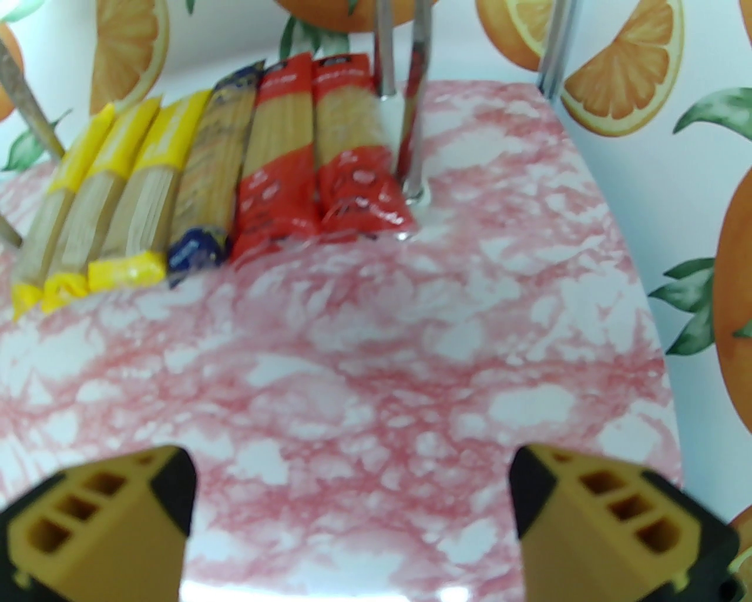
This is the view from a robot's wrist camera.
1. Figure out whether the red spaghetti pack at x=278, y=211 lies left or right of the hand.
My answer: left.
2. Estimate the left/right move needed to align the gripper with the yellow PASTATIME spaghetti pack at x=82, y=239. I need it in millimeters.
Probably 259 mm to the left.
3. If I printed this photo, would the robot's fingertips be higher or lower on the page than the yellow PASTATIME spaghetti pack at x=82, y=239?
The robot's fingertips are lower in the photo.
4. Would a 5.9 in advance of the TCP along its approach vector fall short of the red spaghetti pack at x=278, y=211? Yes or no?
yes
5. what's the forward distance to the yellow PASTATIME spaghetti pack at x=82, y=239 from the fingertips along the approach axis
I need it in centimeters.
Around 23.3 cm to go.
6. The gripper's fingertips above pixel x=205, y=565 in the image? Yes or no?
Yes.
